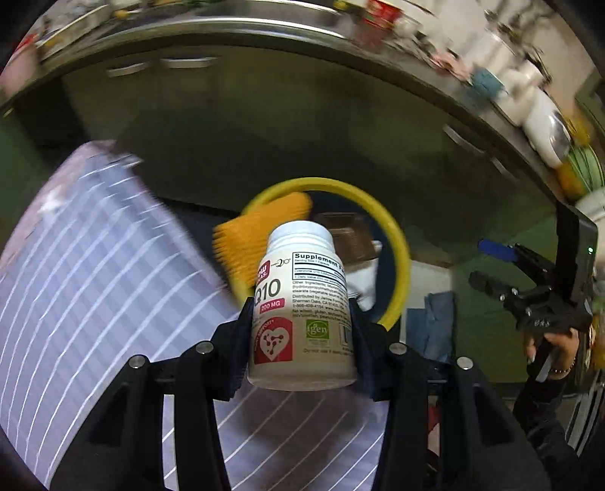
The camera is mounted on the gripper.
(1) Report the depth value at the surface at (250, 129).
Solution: That's 0.497 m.
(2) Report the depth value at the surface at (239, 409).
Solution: That's 0.154 m.
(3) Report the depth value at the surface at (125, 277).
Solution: That's 0.171 m.
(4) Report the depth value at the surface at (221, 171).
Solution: That's 0.660 m.
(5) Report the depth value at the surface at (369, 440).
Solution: That's 0.158 m.
